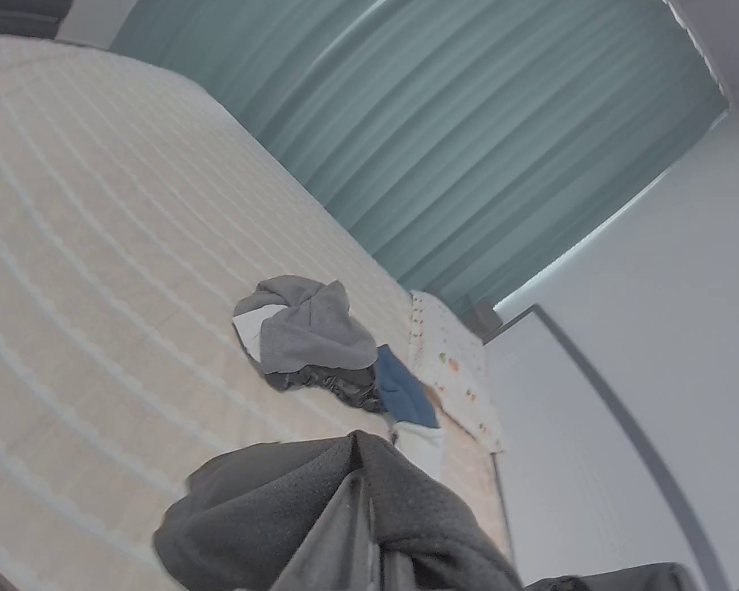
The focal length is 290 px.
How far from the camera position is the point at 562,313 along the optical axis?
1.16m

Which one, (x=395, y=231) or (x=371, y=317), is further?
(x=395, y=231)

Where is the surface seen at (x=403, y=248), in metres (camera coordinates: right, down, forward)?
(0.191, -0.272, 1.671)

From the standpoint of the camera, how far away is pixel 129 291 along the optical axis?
13.52 inches

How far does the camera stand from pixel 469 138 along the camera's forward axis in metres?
1.40

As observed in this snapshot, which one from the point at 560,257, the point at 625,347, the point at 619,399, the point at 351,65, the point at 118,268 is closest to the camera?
the point at 118,268

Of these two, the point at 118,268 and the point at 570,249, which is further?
the point at 570,249

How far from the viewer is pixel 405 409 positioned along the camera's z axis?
55.3cm

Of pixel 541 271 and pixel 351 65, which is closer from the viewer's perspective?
pixel 351 65

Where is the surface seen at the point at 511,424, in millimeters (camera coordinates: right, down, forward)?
(486, 437, 885)

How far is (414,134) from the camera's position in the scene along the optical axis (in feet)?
4.71

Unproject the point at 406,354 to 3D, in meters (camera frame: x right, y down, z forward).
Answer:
(0.113, 0.184, 0.898)

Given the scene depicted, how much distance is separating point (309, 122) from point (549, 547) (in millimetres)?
1995

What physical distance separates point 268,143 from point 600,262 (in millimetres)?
1863

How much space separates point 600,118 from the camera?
1208mm

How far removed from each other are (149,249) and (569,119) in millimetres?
1853

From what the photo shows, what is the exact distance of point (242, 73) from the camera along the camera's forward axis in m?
1.42

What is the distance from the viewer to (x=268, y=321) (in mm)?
444

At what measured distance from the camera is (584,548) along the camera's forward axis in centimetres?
41.1

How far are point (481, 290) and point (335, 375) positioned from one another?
55.69 inches

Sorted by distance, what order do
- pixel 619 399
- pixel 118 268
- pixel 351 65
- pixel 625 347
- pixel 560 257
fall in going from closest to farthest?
pixel 118 268
pixel 619 399
pixel 625 347
pixel 351 65
pixel 560 257

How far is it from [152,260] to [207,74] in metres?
1.77

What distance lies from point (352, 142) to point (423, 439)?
149.2 cm
